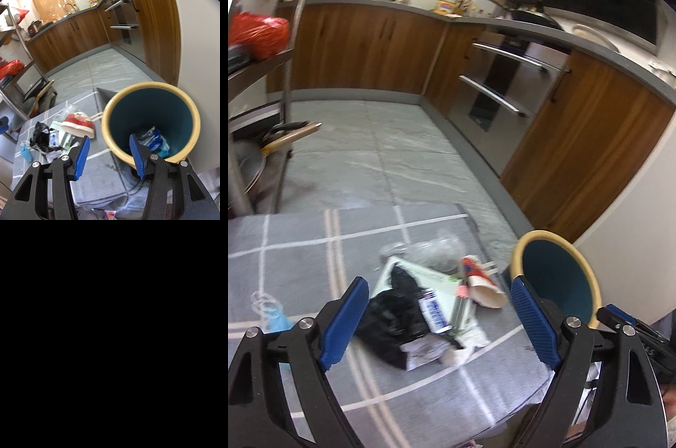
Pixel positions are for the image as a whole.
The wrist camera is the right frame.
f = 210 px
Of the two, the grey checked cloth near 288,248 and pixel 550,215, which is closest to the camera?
the grey checked cloth near 288,248
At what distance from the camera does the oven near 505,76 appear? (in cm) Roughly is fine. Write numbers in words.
seventy-five centimetres
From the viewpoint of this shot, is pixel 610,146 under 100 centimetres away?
yes
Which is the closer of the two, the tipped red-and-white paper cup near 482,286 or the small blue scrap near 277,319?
the small blue scrap
